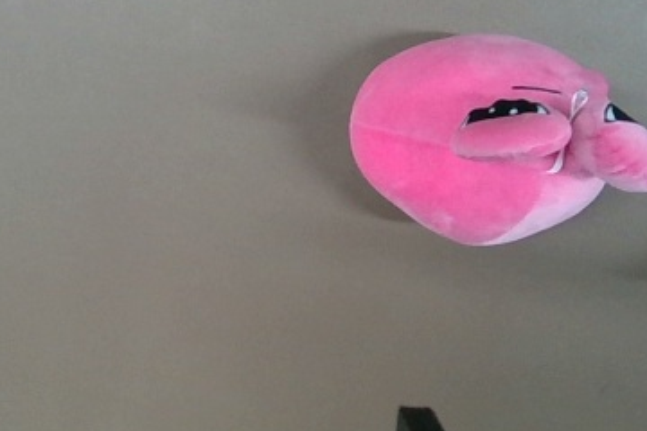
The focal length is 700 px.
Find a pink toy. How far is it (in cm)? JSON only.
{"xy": [487, 135], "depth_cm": 39.6}
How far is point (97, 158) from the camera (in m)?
0.600
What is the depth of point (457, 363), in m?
0.616
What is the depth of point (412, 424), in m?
0.140
